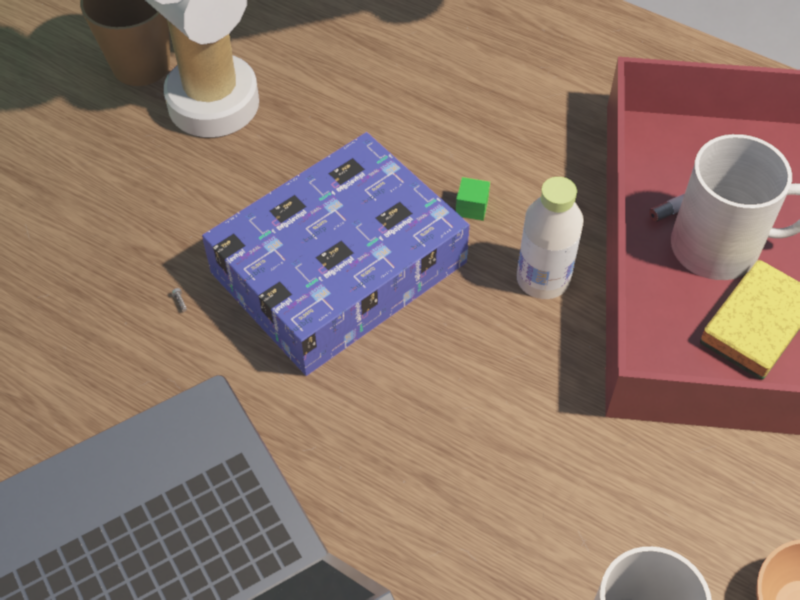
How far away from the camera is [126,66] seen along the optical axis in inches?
47.92

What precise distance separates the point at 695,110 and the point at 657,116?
0.040 meters

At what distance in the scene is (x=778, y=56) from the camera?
8.203ft

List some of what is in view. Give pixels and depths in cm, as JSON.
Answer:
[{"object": "battery", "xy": [666, 208], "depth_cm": 113.1}, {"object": "sponge", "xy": [756, 320], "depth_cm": 104.4}]

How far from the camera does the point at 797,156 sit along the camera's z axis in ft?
3.892

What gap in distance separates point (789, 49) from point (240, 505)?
1984 mm

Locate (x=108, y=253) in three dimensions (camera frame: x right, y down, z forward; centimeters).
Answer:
(-28.8, -4.6, 112.2)

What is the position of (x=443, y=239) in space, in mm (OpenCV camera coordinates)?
(40, -56, 1053)

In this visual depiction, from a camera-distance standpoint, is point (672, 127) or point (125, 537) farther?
point (672, 127)

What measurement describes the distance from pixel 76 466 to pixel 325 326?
0.809 ft

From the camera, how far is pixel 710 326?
1041 mm

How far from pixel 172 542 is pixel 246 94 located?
0.488 meters

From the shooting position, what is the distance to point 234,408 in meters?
1.012

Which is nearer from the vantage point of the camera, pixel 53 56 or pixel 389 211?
pixel 389 211

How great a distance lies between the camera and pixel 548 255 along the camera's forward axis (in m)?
1.032

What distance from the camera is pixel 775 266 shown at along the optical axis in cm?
110.8

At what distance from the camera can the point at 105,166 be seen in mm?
1184

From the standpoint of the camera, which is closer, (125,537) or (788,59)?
(125,537)
